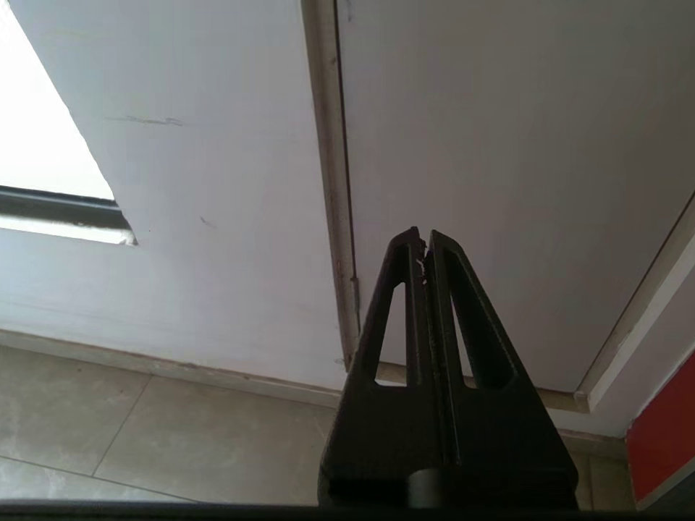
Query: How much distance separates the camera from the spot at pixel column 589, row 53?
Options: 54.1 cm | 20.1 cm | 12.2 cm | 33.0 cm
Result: 54.1 cm
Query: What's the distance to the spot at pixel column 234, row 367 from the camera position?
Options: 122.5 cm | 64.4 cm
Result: 122.5 cm
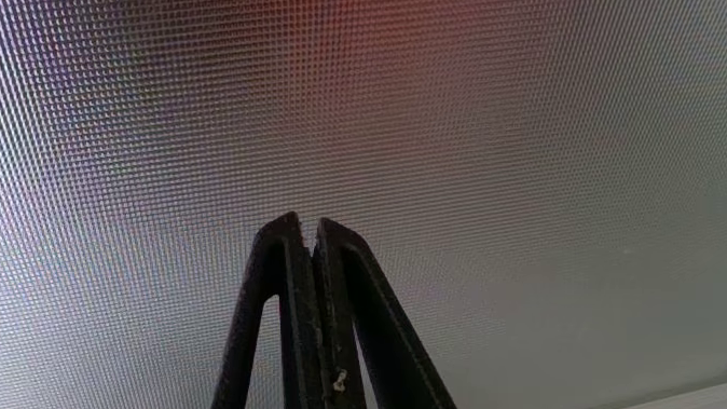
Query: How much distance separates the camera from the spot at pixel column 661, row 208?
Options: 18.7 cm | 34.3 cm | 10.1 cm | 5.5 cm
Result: 34.3 cm
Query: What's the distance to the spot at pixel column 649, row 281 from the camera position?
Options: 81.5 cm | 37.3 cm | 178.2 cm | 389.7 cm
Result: 37.3 cm
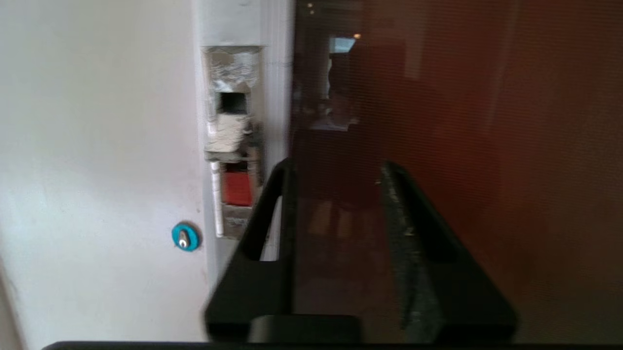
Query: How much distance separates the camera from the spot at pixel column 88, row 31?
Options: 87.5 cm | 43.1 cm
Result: 43.1 cm
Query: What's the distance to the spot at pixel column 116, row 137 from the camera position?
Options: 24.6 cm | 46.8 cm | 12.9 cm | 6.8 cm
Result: 46.8 cm
